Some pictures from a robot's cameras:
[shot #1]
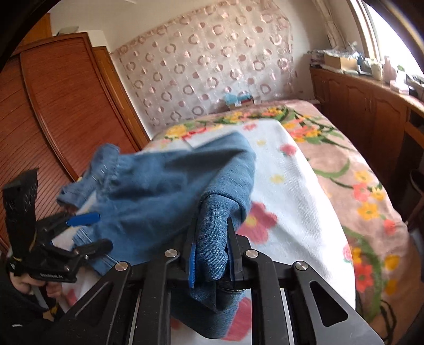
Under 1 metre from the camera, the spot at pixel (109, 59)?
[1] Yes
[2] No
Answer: 2
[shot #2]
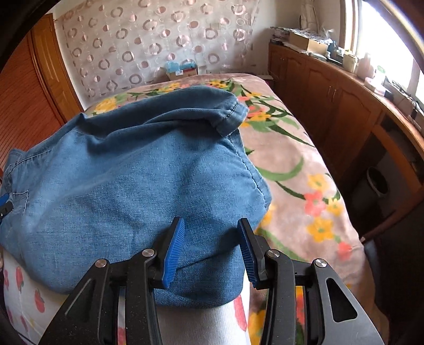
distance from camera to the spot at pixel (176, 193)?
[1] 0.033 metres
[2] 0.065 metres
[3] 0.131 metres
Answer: 3
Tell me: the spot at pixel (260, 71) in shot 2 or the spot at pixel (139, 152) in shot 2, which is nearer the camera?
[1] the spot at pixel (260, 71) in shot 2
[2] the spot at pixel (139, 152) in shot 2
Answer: 2
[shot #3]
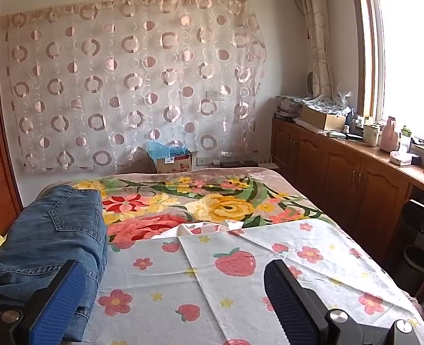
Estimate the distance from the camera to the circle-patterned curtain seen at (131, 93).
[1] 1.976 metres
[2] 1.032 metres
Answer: 1
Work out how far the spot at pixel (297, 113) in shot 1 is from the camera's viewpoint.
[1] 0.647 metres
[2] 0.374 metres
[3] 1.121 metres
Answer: 3
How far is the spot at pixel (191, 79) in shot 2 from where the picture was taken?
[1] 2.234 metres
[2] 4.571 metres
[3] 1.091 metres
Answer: 3
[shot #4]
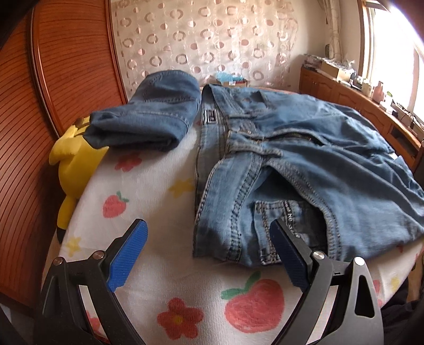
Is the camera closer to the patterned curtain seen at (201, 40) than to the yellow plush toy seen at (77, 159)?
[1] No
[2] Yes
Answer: 1
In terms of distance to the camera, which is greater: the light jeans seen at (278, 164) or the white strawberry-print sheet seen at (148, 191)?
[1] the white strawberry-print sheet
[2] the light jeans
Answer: 1
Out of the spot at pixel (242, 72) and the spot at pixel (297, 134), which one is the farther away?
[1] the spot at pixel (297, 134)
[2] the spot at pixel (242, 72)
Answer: 2
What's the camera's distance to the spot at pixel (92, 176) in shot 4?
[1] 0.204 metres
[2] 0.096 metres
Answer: 1
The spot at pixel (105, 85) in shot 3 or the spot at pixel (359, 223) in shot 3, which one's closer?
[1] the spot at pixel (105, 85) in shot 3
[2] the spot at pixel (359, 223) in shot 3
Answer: 2
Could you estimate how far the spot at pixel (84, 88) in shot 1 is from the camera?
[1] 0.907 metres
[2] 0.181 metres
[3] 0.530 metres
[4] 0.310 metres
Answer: 1
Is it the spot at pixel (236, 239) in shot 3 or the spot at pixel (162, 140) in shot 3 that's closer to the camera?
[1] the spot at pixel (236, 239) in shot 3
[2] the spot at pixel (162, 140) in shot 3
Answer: 1
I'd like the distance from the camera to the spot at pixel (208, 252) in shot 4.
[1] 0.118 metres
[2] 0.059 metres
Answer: 1
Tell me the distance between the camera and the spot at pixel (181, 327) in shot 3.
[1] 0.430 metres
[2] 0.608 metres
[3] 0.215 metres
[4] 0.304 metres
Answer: 4
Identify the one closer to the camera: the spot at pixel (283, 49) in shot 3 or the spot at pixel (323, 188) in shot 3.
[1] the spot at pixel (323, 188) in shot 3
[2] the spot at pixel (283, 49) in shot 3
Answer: 1
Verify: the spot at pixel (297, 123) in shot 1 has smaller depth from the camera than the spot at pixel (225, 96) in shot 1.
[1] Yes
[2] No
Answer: 1
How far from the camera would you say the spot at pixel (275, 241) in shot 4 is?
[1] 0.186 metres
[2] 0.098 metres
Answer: 2
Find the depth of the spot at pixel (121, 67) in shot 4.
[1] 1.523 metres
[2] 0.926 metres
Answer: 1
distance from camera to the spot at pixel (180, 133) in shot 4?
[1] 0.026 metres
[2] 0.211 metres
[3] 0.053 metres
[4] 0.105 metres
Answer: 2
